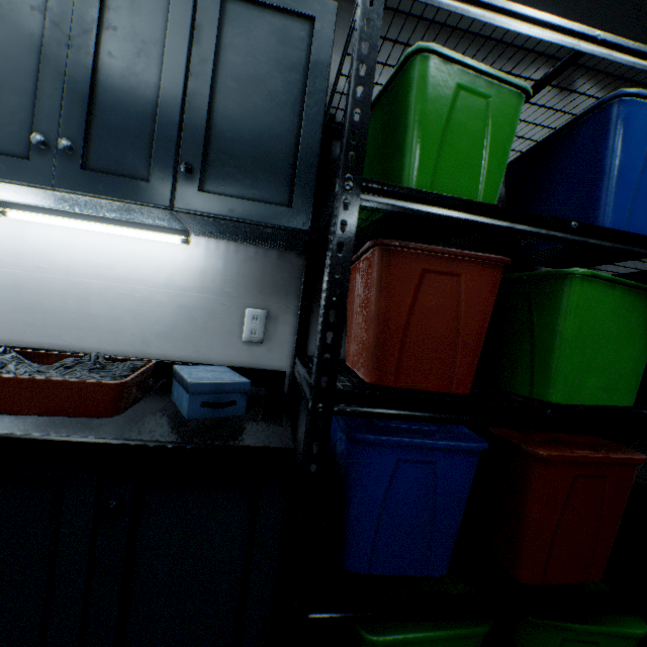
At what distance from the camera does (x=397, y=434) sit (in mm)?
796

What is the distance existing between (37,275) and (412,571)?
1.51m

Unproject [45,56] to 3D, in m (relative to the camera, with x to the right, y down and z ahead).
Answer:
(-0.73, -0.71, 0.85)

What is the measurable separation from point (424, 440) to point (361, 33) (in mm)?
922

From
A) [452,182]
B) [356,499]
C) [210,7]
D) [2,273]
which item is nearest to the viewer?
[356,499]

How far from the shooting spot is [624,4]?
1.19m

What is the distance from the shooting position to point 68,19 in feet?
2.82

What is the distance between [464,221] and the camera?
755mm

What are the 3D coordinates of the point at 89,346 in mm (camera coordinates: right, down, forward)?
(-853, 83, 1180)

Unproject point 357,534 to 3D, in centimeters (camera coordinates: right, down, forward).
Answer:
(8, 52, 80)

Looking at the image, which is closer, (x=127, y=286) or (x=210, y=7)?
(x=210, y=7)

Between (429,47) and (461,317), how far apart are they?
66 cm

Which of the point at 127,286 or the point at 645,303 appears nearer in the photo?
the point at 645,303

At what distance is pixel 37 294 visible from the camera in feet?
3.76

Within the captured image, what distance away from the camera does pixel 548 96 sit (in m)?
1.46

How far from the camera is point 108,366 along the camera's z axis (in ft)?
3.29

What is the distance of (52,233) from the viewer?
3.77ft

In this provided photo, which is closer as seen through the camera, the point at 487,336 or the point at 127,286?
the point at 487,336

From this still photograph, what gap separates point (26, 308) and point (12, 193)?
0.40 meters

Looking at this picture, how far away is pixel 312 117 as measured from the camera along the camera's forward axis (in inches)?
38.3

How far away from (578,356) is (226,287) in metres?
1.16

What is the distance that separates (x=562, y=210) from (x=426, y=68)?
0.60 metres

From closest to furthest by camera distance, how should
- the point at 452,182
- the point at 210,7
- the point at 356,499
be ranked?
1. the point at 356,499
2. the point at 452,182
3. the point at 210,7
